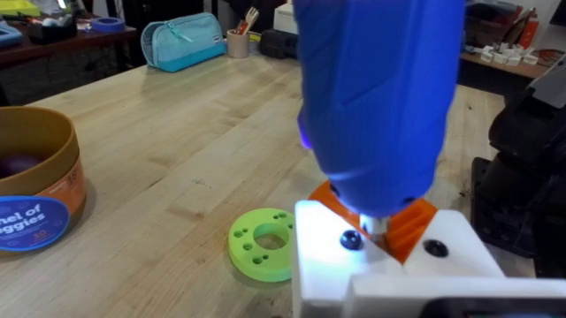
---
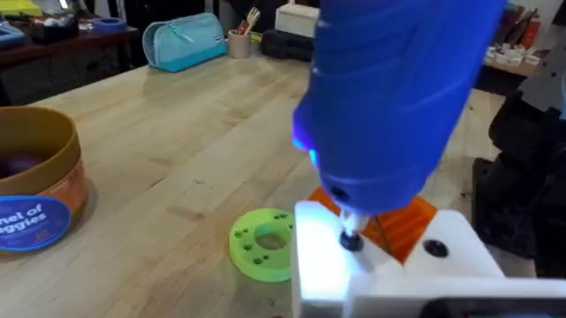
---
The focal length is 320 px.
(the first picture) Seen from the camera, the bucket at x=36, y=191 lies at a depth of 28.5 cm.
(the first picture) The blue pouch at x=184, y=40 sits 74.2 cm from the camera.
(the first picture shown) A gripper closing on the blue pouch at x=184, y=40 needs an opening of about 11.2 cm.
